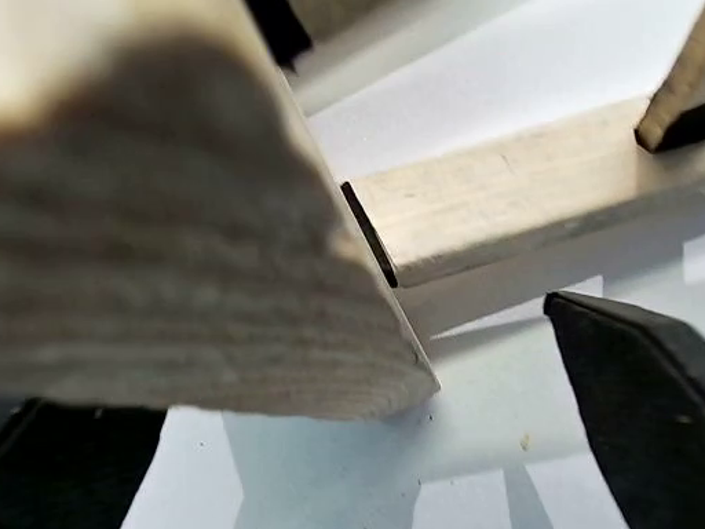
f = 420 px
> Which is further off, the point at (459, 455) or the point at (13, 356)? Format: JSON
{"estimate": "point at (459, 455)"}
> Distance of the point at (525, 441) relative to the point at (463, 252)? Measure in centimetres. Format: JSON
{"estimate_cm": 6.4}
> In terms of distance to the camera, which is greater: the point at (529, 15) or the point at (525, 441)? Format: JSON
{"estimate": "point at (529, 15)"}
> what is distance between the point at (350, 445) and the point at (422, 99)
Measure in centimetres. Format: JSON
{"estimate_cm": 15.1}
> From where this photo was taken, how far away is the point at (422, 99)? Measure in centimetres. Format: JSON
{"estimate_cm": 19.5}
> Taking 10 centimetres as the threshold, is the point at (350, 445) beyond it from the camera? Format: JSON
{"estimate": true}
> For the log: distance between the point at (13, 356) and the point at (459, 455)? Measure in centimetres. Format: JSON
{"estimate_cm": 11.6}
